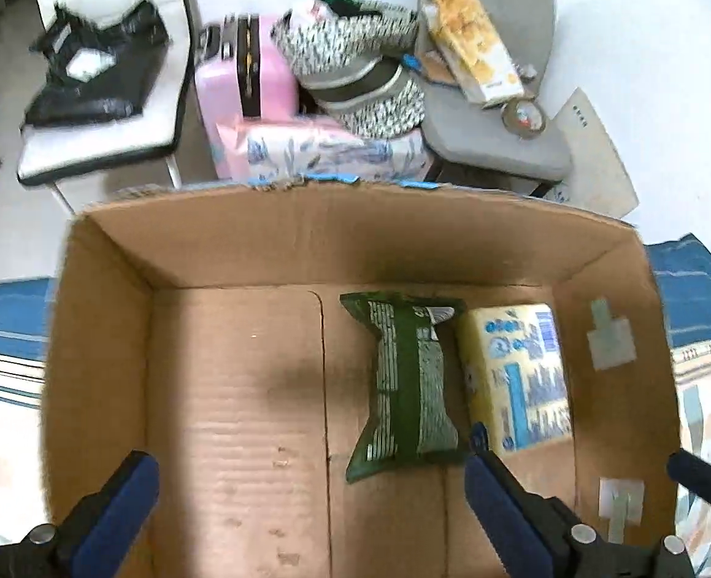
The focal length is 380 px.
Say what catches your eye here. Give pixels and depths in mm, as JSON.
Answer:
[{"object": "pink case", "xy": [246, 68], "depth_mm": 703}, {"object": "cardboard box", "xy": [111, 356], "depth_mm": 173}, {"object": "green pouch", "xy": [402, 381], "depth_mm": 203}, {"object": "yellow pack", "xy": [522, 375], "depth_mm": 211}]

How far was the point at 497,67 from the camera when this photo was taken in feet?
2.470

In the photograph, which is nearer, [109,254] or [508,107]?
[109,254]

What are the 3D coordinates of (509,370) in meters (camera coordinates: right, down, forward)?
(0.094, 0.046, 0.212)

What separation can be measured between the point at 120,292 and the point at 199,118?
813mm

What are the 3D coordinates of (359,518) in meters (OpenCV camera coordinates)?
(0.006, 0.145, 0.210)

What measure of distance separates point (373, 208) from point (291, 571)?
223 millimetres

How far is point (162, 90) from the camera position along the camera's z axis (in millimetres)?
720

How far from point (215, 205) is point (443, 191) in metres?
0.110

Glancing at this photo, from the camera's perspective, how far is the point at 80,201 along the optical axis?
1048mm

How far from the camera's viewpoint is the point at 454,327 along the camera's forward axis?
0.243m

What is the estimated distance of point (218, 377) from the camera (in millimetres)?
224

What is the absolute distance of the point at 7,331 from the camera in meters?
0.211

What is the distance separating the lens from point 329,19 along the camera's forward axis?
68.4cm

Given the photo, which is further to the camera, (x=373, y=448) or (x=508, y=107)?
(x=508, y=107)

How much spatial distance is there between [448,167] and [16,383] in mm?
891

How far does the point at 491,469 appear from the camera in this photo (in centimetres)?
9.1

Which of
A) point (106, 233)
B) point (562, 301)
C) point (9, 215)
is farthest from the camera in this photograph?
point (9, 215)
